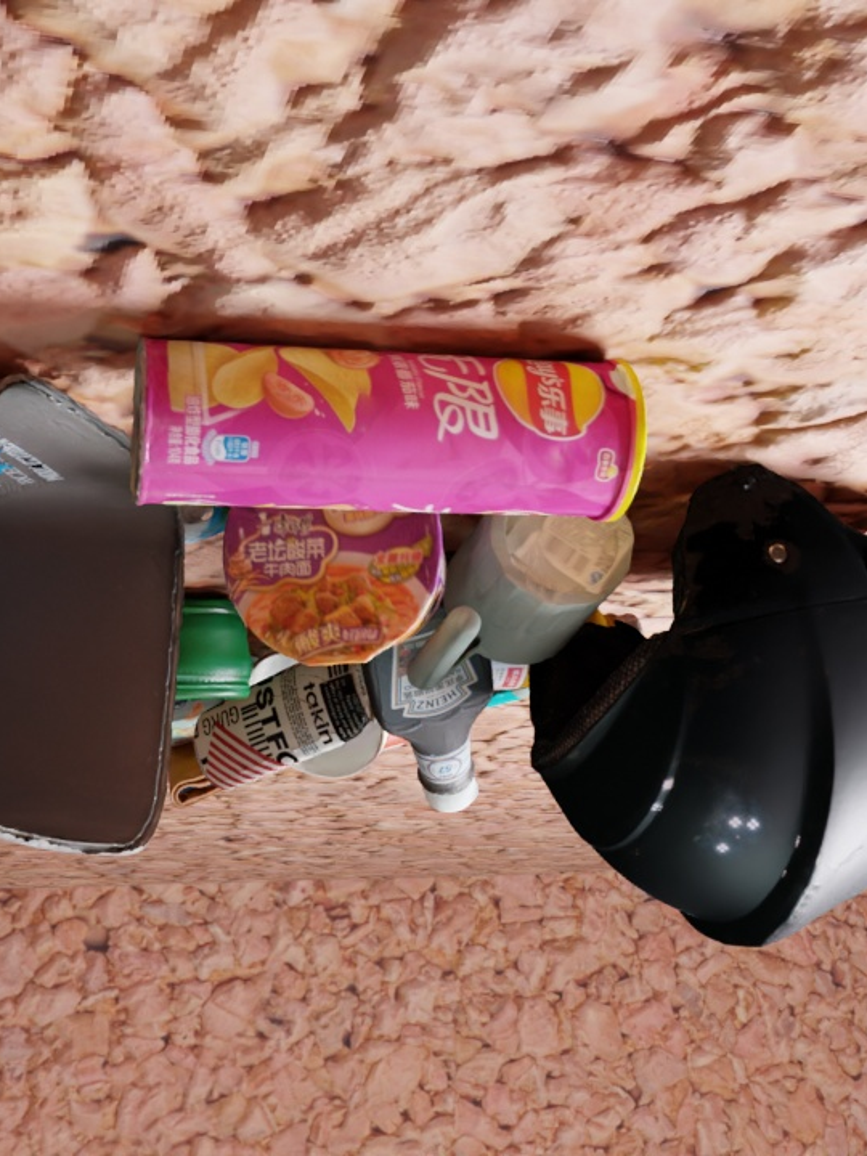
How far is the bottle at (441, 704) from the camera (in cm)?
93.0
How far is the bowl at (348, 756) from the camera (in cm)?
109.2
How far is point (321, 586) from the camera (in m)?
0.707
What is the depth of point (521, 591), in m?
0.763
